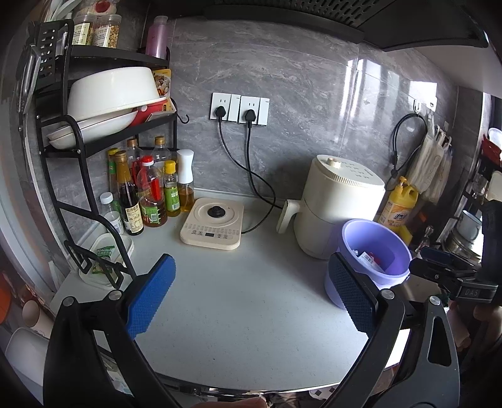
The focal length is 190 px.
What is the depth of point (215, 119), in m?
0.555
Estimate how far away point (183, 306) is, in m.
0.354
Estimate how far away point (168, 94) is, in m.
0.489
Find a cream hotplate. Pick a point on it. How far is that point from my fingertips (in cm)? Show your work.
Where the fingertips would meet: at (250, 251), depth ≈ 13.1 cm
Cream hotplate: at (213, 224), depth ≈ 56.5 cm
Forward = object depth - fingertip depth = 56.5 - 13.1 = 43.4 cm
Right of the fingertips ≈ -10.8 cm
Down from the fingertips ≈ 3.5 cm
Distance = √(forward² + right² + down²) = √(43.4² + (-10.8)² + 3.5²) = 44.9 cm
